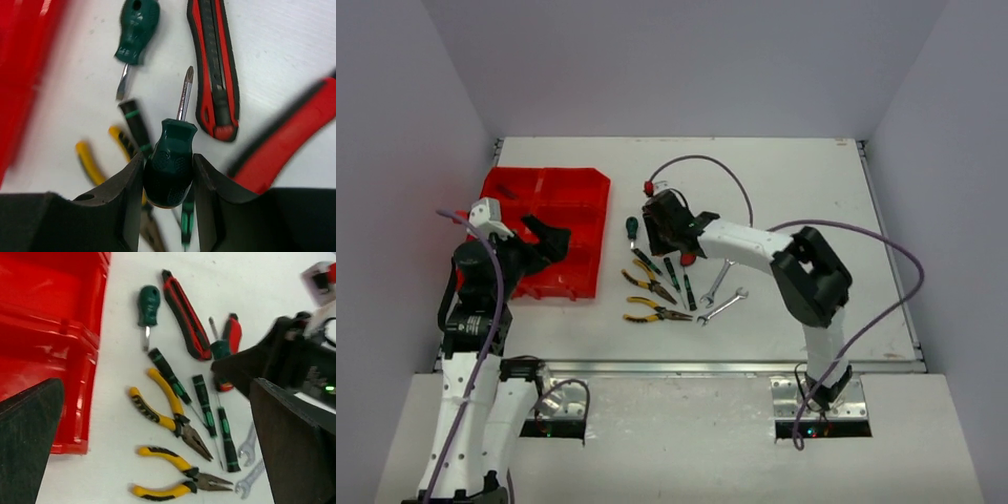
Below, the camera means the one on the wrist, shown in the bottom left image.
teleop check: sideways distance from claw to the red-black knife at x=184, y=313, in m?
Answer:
0.033 m to the right
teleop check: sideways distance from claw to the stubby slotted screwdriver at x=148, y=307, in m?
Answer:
0.021 m to the left
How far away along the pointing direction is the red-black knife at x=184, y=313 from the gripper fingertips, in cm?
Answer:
About 26.9 cm
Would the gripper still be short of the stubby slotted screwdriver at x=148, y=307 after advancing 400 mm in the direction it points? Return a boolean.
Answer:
False
